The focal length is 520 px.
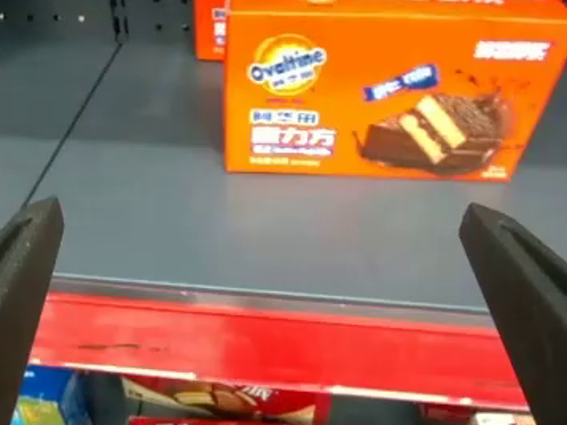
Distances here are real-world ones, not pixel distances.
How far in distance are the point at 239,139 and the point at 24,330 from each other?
21.5cm

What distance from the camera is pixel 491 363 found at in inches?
9.75

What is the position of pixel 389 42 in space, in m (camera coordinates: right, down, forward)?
(0.051, -0.083, 0.264)

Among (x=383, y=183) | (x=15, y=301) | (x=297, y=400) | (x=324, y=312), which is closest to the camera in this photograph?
(x=15, y=301)

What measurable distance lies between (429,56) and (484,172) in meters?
0.085

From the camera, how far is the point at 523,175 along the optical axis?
0.329m

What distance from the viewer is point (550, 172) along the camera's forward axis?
0.334 m

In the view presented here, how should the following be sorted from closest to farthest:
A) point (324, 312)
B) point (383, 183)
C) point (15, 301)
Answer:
point (15, 301) < point (324, 312) < point (383, 183)

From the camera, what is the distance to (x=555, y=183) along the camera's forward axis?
325 mm

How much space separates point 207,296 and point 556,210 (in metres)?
0.201

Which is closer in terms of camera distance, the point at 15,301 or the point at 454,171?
the point at 15,301

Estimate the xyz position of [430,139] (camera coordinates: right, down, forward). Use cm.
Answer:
(8.1, -4.1, 30.1)

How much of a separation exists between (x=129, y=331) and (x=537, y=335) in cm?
19.7

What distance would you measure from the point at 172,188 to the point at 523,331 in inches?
9.14

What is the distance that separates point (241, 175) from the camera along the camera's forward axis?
0.315 m

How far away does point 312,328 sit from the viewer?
0.803ft

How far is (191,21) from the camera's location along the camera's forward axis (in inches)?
17.23

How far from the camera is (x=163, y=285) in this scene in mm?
249

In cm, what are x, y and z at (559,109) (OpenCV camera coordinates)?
(19.5, -7.3, 39.3)

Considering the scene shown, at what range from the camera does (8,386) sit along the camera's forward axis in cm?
8.6

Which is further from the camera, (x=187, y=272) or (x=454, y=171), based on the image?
(x=454, y=171)

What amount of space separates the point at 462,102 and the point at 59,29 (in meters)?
0.344
